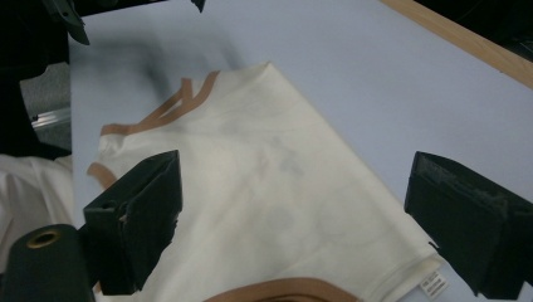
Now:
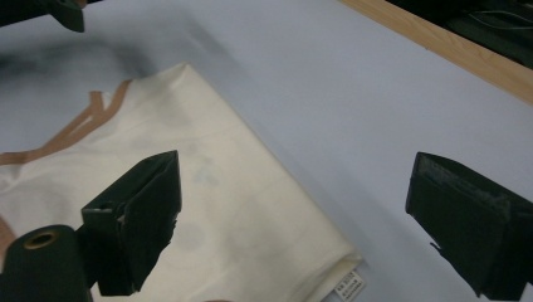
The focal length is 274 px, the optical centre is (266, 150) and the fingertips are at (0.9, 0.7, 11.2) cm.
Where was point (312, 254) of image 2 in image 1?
[397, 249]
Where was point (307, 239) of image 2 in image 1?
[393, 235]
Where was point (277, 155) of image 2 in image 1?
[359, 154]
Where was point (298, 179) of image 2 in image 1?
[381, 178]
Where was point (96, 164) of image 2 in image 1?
[189, 143]
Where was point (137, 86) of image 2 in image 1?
[224, 78]
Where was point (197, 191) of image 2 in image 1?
[284, 179]
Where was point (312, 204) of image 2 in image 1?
[396, 203]
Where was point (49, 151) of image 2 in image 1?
[147, 127]
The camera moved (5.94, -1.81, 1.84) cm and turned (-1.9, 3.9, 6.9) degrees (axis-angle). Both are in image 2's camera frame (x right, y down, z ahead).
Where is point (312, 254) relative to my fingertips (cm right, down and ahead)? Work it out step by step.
Match in image 1: (397, 249)
Lens distortion: small
With the camera's turn undone = (397, 249) rotated by (1.9, -3.9, -6.9) degrees = (383, 221)
Shift in x = 383 - 312 = 71 px
Pixels from centre = 383 - 266 = 117 px
Depth = (focal length × move right - pixels from centre × move ahead) / shift = (274 × 5.94 - 117 × 1.84) / 71 = (1627.56 - 215.28) / 71 = 1412.28 / 71 = 19.9 cm
Right of the camera = (x - centre x) × depth / focal length = (312 - 266) × 19.9 / 274 = 3.3 cm
Down from the camera = (y - centre y) × depth / focal length = (254 - 150) × 19.9 / 274 = 7.6 cm
From the fingertips = (right, down, depth) - fingertips = (3.3, 7.6, 19.9) - (0.9, 0.7, 11.2) = (2.4, 6.9, 8.7) cm
Would the fingertips close on that exact spot? no
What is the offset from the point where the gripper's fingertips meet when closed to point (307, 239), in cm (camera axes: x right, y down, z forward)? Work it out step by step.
Match in image 1: (393, 235)
Lens distortion: small
With the camera's turn undone = (393, 235) rotated by (1.9, -3.9, -6.9) degrees = (378, 209)
Shift in x = 378 - 307 = 71 px
Pixels from centre = 378 - 266 = 112 px
Depth = (focal length × move right - pixels from centre × move ahead) / shift = (274 × 5.94 - 112 × 1.84) / 71 = (1627.56 - 206.08) / 71 = 1421.48 / 71 = 20.0 cm
Right of the camera = (x - centre x) × depth / focal length = (307 - 266) × 20.0 / 274 = 3.0 cm
Down from the camera = (y - centre y) × depth / focal length = (239 - 150) × 20.0 / 274 = 6.5 cm
From the fingertips = (right, down, depth) - fingertips = (3.0, 6.5, 20.0) - (0.9, 0.7, 11.2) = (2.1, 5.8, 8.8) cm
Would the fingertips close on that exact spot? no
